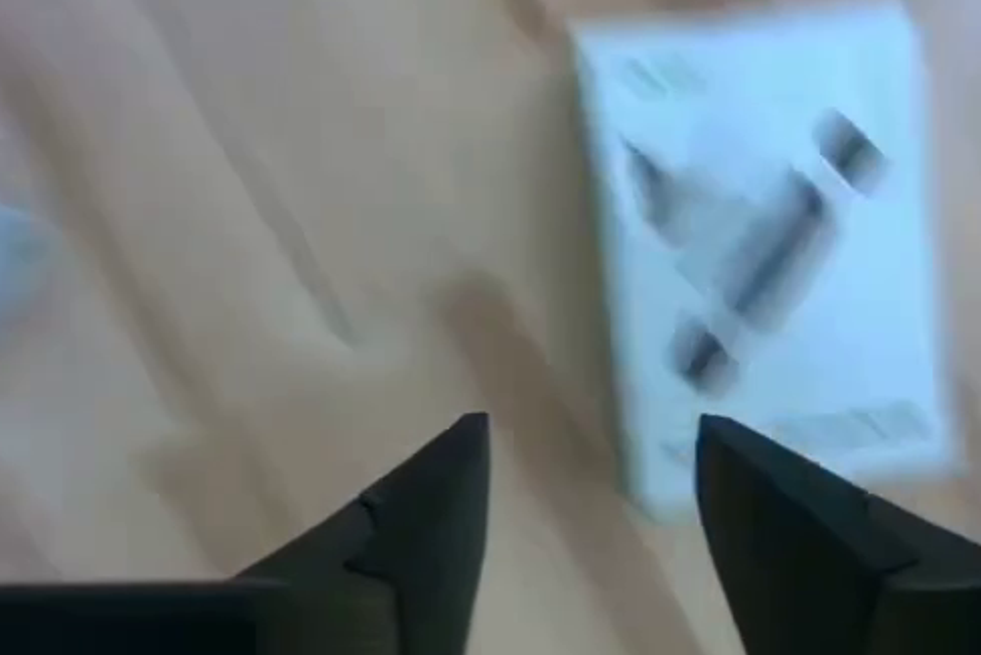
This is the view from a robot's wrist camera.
What does the arm have to do, in the gripper's frame, to bring its fingertips to the white box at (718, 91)? A rough figure will do. Tell me briefly.
Should be 3 cm right, 6 cm up and 7 cm forward.

